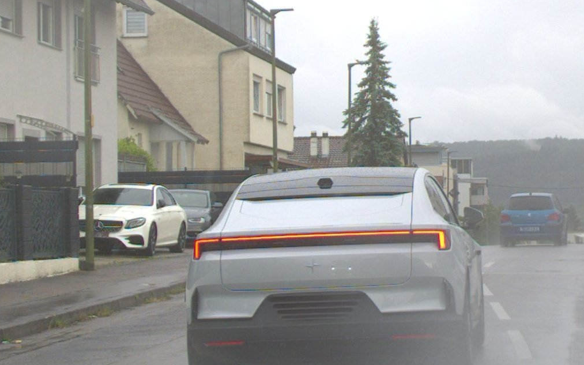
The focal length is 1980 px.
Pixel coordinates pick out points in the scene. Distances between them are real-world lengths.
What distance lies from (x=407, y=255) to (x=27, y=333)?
336 inches

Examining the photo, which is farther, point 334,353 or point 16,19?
point 16,19

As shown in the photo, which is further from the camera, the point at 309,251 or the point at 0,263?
the point at 0,263

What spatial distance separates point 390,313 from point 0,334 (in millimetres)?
7734

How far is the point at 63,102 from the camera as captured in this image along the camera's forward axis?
1708 inches

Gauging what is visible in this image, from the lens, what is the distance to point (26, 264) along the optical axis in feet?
92.0

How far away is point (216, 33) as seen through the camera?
69.0 metres

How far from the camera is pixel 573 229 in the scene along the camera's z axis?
53775 mm

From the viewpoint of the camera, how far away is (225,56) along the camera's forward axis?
6903cm

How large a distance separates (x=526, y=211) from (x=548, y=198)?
2.51ft

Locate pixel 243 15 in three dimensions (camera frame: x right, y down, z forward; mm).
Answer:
(-1735, -5902, 70549)

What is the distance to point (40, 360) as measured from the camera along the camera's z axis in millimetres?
17962

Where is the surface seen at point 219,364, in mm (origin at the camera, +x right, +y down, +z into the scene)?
(-466, 1154, 12675)

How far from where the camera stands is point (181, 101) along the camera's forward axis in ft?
225

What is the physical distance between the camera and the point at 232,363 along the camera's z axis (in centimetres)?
1262

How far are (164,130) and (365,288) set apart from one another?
51468 millimetres

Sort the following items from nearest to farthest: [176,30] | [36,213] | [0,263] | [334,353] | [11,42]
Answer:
[334,353] < [0,263] < [36,213] < [11,42] < [176,30]

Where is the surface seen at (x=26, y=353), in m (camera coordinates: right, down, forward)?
(-2.51, 1.61, 18.77)

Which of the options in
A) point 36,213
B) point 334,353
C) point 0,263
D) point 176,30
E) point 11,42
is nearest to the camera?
point 334,353

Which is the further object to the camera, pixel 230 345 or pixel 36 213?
pixel 36 213

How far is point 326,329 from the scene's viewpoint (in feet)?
41.5

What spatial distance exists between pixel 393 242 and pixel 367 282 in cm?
34

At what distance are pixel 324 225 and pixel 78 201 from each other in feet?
62.4
